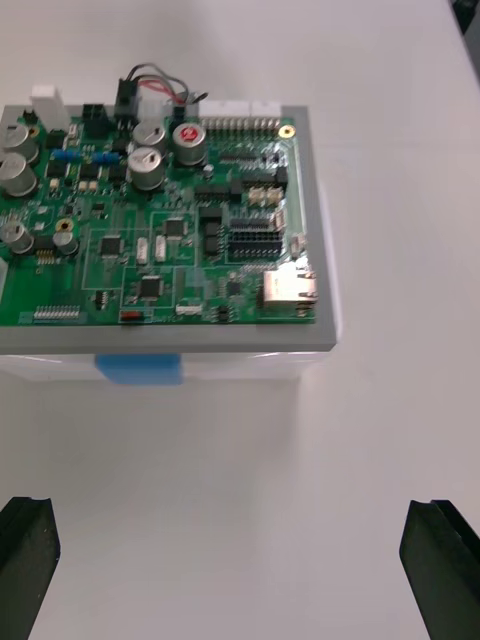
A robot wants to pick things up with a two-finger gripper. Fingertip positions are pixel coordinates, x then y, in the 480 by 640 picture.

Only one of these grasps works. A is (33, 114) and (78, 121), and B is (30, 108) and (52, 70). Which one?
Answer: A

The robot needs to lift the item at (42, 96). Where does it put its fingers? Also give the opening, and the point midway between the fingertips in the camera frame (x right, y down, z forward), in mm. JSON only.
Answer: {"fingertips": [[50, 140], [71, 99]], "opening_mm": 34, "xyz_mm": [-103, -120, 232]}

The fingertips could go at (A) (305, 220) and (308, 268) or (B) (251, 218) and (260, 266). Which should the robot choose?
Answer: B

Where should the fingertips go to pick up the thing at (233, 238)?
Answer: [[252, 219], [258, 264]]

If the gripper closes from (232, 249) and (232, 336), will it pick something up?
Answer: No

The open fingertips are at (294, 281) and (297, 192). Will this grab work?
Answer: No

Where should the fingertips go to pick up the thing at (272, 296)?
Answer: [[285, 260], [289, 331]]

